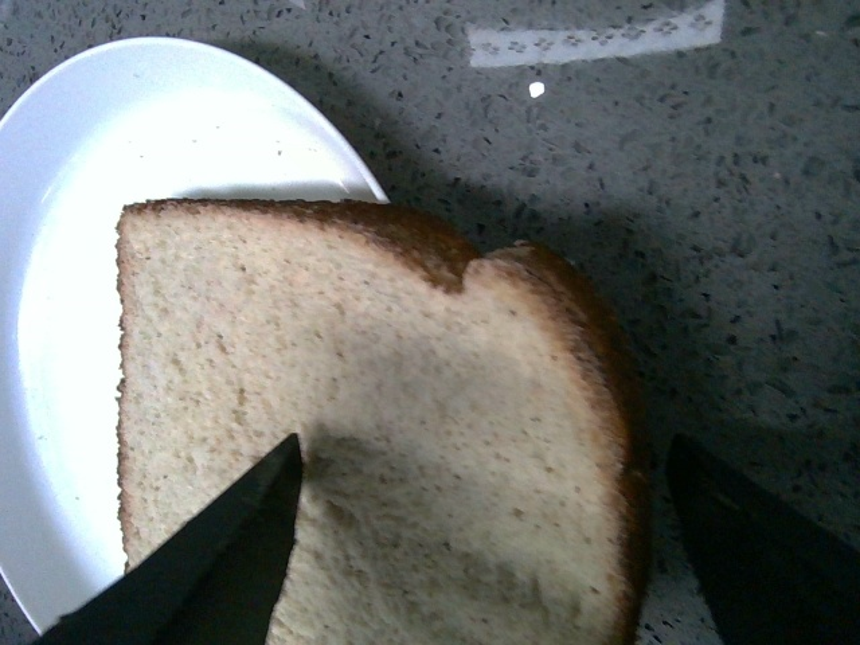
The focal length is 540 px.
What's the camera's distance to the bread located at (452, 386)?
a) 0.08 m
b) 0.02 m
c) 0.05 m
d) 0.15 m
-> a)
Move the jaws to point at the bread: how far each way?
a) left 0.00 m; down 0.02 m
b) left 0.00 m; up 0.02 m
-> b)
